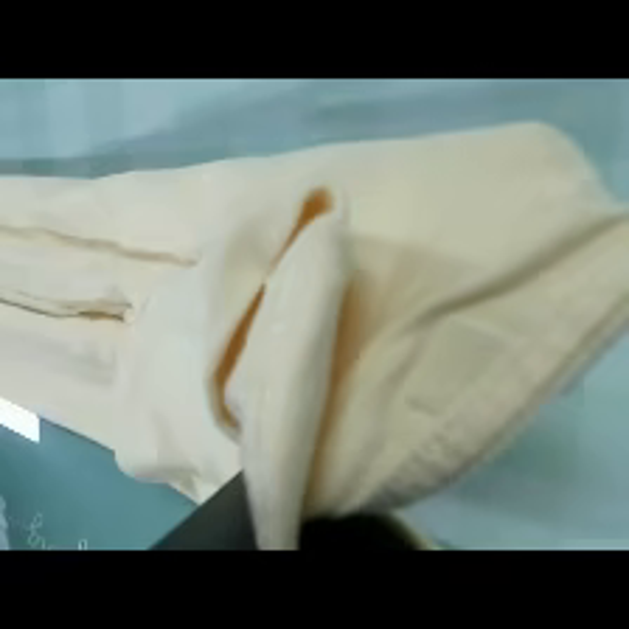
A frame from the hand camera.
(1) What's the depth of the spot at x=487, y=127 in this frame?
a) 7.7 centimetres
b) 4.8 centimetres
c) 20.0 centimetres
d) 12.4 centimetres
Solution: c
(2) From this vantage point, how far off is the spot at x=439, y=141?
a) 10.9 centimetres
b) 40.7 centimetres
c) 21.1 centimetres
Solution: c
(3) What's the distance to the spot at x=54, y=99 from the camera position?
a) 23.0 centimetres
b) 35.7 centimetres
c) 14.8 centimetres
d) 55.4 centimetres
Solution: b
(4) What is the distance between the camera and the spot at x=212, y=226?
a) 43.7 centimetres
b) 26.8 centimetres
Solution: b
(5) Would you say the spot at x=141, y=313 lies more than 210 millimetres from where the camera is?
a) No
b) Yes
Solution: b
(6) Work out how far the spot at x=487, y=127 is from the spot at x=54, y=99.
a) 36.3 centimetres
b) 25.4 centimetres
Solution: b
